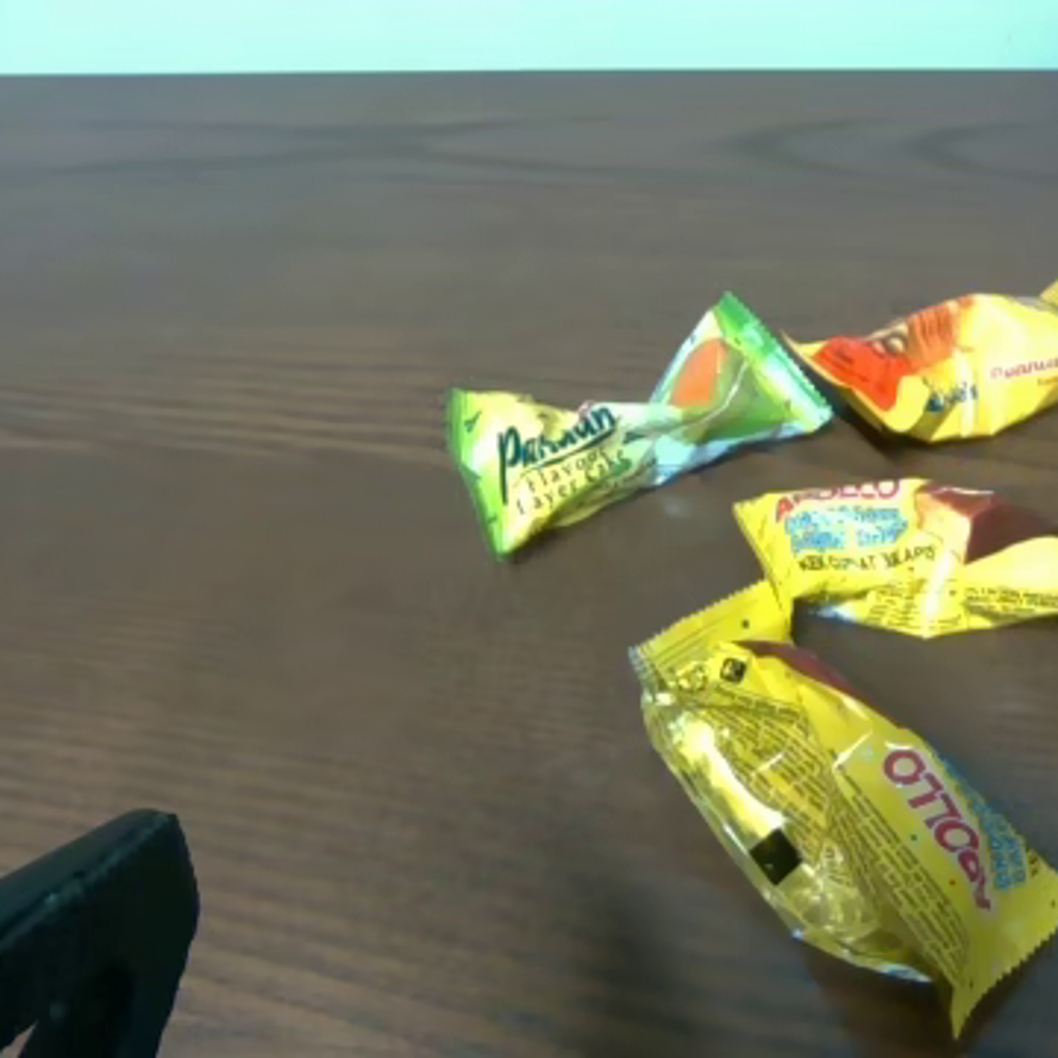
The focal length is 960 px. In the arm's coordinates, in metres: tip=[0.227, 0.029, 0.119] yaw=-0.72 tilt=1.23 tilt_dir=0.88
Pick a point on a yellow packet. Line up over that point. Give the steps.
Yellow packet: at (850, 809)
Spot straight below the gripper: below the picture
Error right in the picture ~ 0.045 m
Error up in the picture ~ 0.059 m
Picture right, in the arm's axes = (cos(yaw), sin(yaw)) = (cos(-0.72), sin(-0.72)) = (0.752, -0.659)
Picture up, in the arm's axes = (-sin(yaw), cos(yaw)) = (0.659, 0.752)
Move = error right * picture right + error up * picture up = 0.045 * (0.752, -0.659) + 0.059 * (0.659, 0.752) = (0.073, 0.015) m
Target = tip + move = (0.227, 0.029) + (0.073, 0.015) = (0.300, 0.044) m
Length of the move = sqrt(0.073**2 + 0.015**2) = 0.075 m
Lined up to begin with (within 0.02 m)? 0.075 >= 0.02, so no
